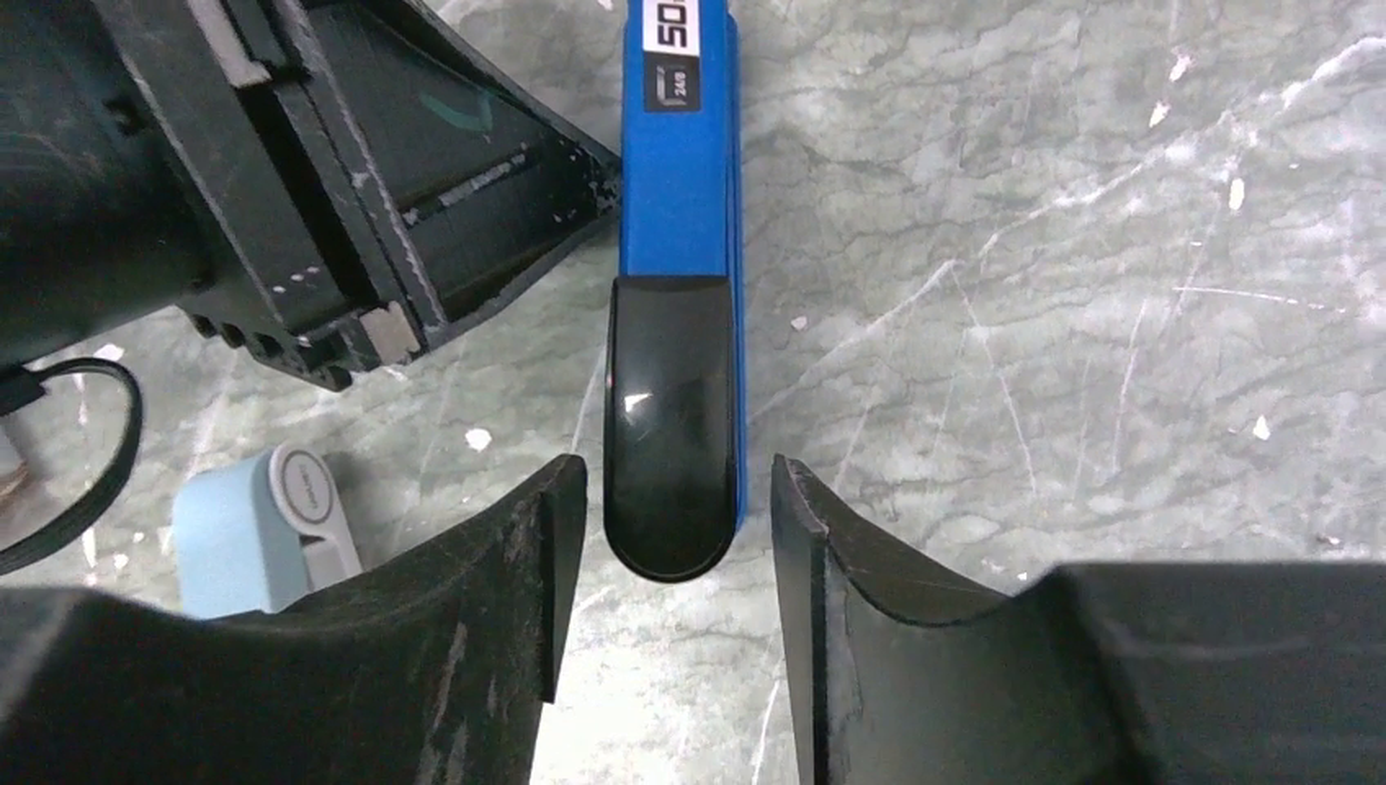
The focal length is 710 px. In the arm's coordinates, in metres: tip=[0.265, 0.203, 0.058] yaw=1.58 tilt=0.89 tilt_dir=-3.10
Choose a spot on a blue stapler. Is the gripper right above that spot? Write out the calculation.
Blue stapler: pixel (675, 339)
Where the gripper would land: (678, 478)
Error right in the picture ≈ -0.001 m
Error up in the picture ≈ 0.029 m
Picture right, in the arm's axes = (cos(yaw), sin(yaw)) = (cos(1.58), sin(1.58)) = (-0.009, 1.000)
Picture up, in the arm's axes = (-sin(yaw), cos(yaw)) = (-1.000, -0.009)
Move = error right × picture right + error up × picture up = -0.001 × (-0.009, 1.000) + 0.029 × (-1.000, -0.009) = (-0.029, -0.001) m
New position = tip + move = (0.265, 0.203) + (-0.029, -0.001) = (0.236, 0.202) m
Distance to move = √((-0.029)² + (-0.001)²) = 0.029 m
Lined up (within 0.02 m)? 0.029 ≥ 0.02, so no
